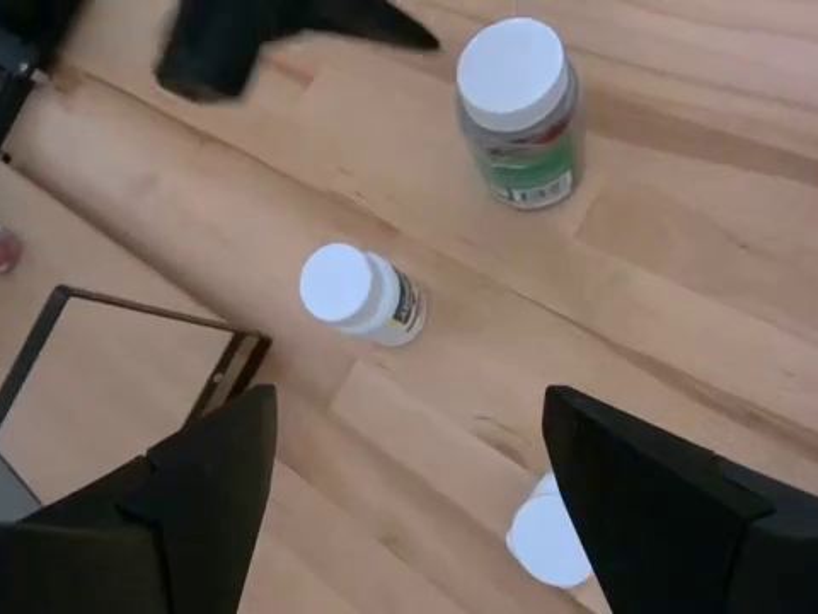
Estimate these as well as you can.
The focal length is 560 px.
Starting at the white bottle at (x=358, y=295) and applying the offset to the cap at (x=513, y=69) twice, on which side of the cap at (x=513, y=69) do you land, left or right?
Right.
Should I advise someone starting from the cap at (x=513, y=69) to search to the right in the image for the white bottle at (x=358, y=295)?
No.
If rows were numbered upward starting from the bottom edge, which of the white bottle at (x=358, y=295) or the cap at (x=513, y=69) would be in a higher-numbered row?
The cap.
